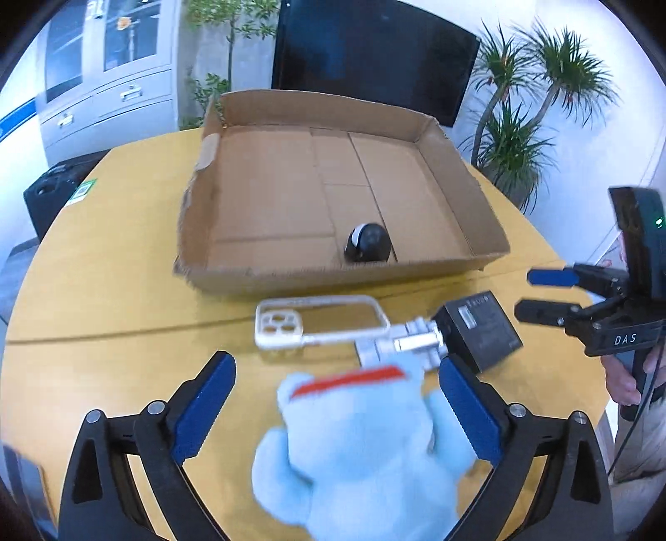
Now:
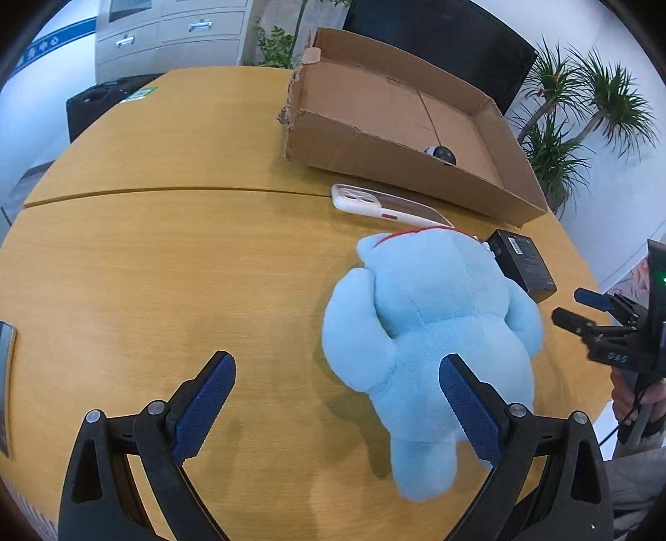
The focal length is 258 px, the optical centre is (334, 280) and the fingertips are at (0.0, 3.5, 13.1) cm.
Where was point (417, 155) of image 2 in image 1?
[331, 269]
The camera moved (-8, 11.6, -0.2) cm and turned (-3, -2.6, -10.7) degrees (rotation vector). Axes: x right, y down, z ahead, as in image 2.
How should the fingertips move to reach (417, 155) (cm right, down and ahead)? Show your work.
Same point in image 1: (331, 269)
Lens distortion: too large to triangulate
Depth ≈ 25.0 cm
Right of the camera ≈ 9.3 cm
Down from the camera ≈ -13.9 cm
Offset = (right, down, depth) − fingertips = (9.3, -13.9, 25.0) − (0.0, 3.5, 13.1) = (9.3, -17.4, 11.9) cm
Between the fingers? no
